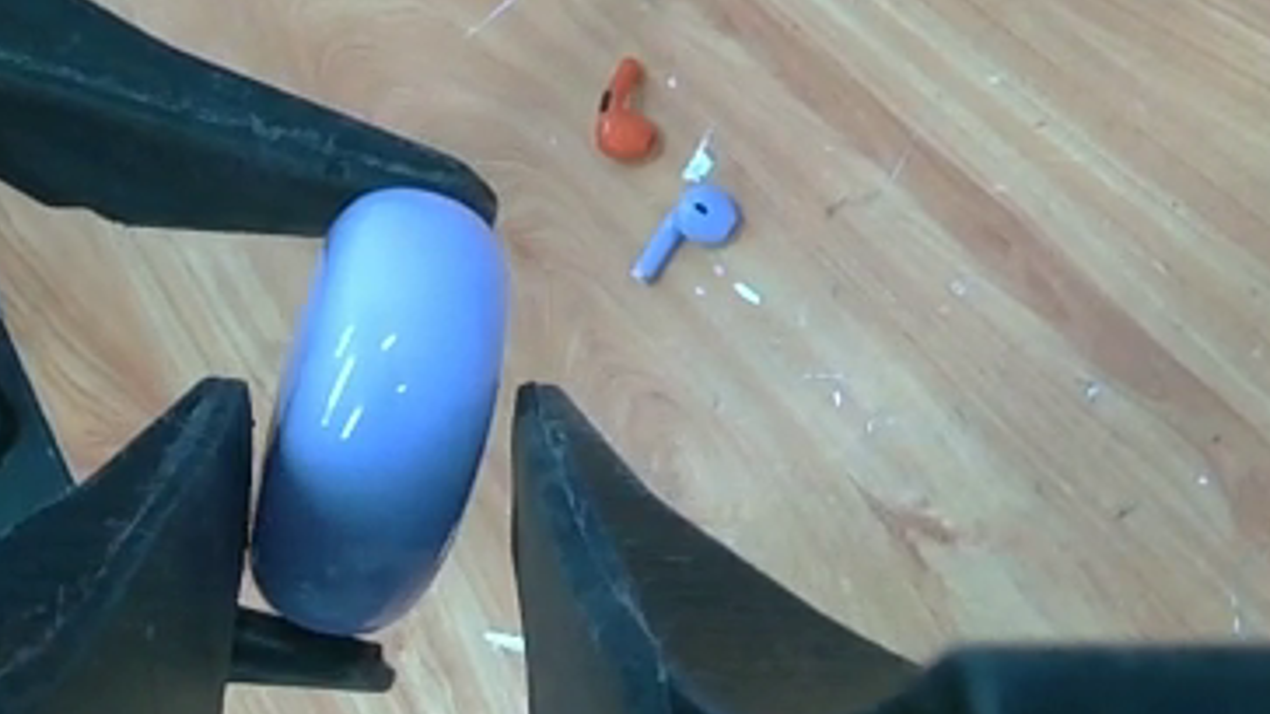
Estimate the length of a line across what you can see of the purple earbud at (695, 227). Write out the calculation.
Actual size ≈ 3.2 cm
Opposite edges: (644, 279), (726, 197)
Apparent size = √((726 - 644)² + (279 - 197)²) = 116 px
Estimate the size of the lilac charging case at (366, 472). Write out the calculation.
Actual size ≈ 4.6 cm
Opposite edges: (323, 632), (442, 196)
Apparent size = √((442 - 323)² + (632 - 196)²) = 452 px
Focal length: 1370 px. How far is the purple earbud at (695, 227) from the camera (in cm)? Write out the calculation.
Distance from the camera = focal length × actual size / apparent size = 1370 × 3.2 / 116 = 37.8 cm
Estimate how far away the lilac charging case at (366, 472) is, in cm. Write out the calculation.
Distance from the camera = focal length × actual size / apparent size = 1370 × 4.6 / 452 = 13.9 cm
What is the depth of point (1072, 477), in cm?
30.9
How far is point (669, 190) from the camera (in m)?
0.387
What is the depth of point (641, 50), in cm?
40.7
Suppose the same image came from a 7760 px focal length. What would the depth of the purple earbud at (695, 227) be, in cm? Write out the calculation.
Distance from the camera = focal length × actual size / apparent size = 7760 × 3.2 / 116 = 214.1 cm
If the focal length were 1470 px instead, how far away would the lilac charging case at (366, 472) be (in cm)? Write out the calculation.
Distance from the camera = focal length × actual size / apparent size = 1470 × 4.6 / 452 = 15.0 cm
